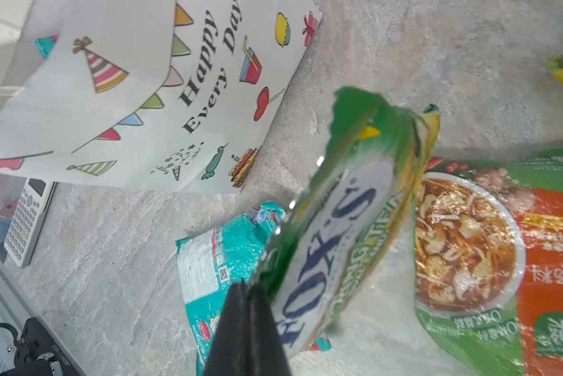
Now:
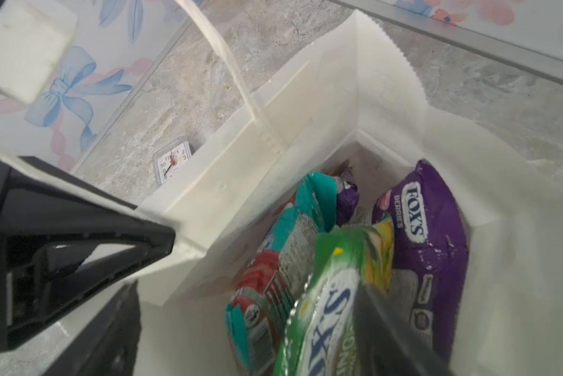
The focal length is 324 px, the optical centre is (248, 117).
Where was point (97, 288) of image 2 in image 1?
out of view
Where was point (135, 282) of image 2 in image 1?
out of view
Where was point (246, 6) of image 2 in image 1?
out of view
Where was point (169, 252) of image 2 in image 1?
out of view
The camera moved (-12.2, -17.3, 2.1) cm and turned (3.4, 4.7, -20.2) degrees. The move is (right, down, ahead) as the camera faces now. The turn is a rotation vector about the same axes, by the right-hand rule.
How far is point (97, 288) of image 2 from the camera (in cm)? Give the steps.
Match in image 1: out of view, so can't triangulate
Estimated depth ≈ 15.6 cm
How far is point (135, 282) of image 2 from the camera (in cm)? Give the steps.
Match in image 1: out of view, so can't triangulate
Estimated depth ≈ 17.6 cm
